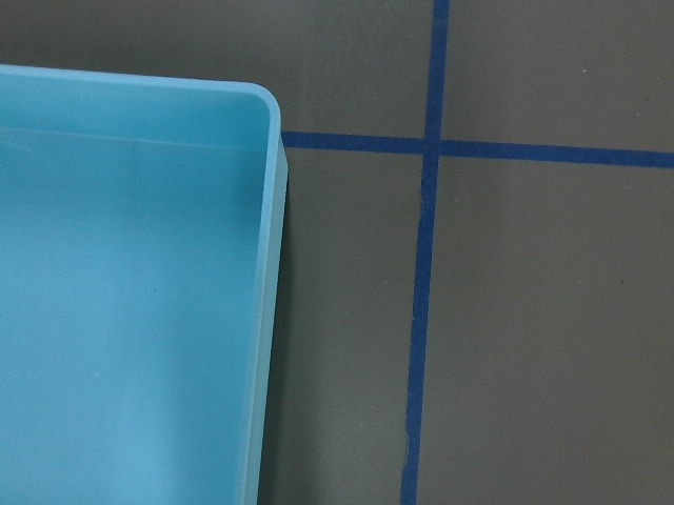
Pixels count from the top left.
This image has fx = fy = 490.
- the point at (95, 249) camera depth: 31.8cm.
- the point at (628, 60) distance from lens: 31.3cm.
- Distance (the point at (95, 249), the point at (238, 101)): 16.0cm.
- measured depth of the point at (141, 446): 31.8cm.
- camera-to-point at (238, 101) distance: 22.7cm.
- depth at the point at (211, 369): 31.7cm.
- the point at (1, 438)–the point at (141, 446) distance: 9.4cm.
